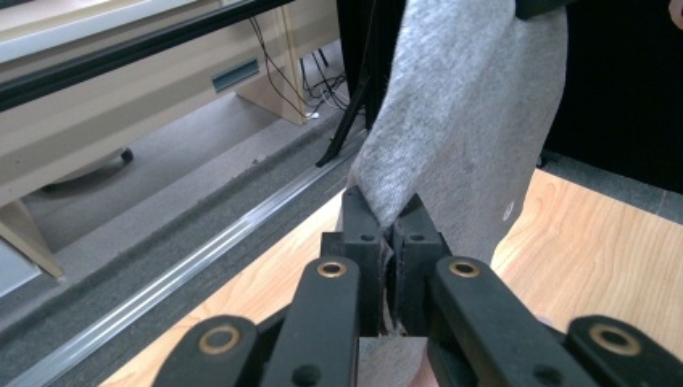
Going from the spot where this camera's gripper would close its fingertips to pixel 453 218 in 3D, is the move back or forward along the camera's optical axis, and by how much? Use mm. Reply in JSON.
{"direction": "forward", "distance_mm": 64}

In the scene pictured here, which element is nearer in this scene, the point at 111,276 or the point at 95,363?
the point at 95,363

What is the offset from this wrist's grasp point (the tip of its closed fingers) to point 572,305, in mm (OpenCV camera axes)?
(251, 119, 279)

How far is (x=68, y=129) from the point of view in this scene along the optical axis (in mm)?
1038

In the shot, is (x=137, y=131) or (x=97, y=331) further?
(x=137, y=131)

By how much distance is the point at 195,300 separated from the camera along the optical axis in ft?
3.625

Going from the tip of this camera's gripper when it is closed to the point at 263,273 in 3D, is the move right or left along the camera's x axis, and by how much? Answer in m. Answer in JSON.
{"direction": "left", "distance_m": 0.112}

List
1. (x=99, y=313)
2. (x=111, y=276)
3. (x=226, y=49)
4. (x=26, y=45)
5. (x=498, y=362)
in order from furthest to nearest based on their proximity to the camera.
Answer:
1. (x=226, y=49)
2. (x=111, y=276)
3. (x=99, y=313)
4. (x=26, y=45)
5. (x=498, y=362)

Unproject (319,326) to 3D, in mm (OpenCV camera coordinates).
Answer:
(-4, 22, 58)

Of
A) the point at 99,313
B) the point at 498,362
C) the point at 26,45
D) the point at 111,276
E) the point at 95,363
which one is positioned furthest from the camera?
the point at 111,276

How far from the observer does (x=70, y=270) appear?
121.4 centimetres

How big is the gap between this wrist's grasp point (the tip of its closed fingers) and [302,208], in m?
1.250

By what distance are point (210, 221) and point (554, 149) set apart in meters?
1.343

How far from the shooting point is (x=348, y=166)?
4.930ft

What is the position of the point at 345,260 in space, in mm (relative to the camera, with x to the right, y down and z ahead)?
(1, 15, 76)

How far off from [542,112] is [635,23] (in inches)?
42.81

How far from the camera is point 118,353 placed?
100.2 cm

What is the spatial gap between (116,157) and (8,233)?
658mm

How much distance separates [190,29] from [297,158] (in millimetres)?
769

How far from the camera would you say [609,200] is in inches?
19.61

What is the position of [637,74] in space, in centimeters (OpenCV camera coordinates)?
(85.8, -34.5, 100.9)

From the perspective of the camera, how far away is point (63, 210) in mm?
1426

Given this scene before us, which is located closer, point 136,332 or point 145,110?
point 136,332

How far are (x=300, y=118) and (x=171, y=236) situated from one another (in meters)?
0.805

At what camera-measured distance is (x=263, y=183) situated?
1.457 m

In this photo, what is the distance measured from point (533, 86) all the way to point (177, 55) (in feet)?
4.142

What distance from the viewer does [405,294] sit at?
0.275 ft
